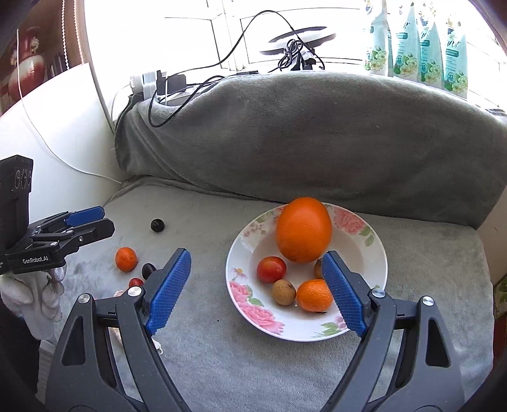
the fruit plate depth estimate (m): 0.211
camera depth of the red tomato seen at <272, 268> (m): 0.199
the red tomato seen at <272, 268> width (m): 0.032
